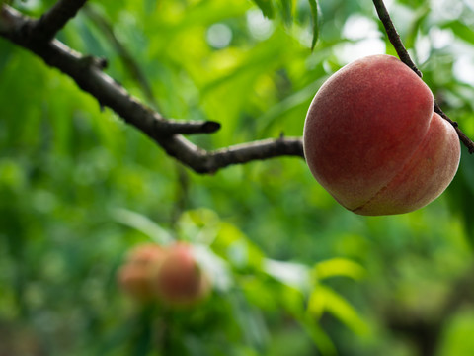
is the green leaf located at 336,309 nearer to camera compared to the point at 380,165
Answer yes or no. -> No
Quick check: how far is the green leaf located at 336,309 from the blurred leaf located at 142,225? Give it in cm. Leave out the unit. -> 22.6
Is it more than 40 cm from the camera to the blurred leaf located at 142,225? Answer yes or no. -> Yes
Estimate the camera's range to the point at 360,202. Give it in cm. Leave out the unit. -> 43.4
Report the point-to-point distance between the point at 360,202 and the point at 16,119. Give it in cm. Leave out the unit. -> 37.4
Depth-wise, which is further back, the point at 16,119 or the point at 81,256? -> point at 81,256
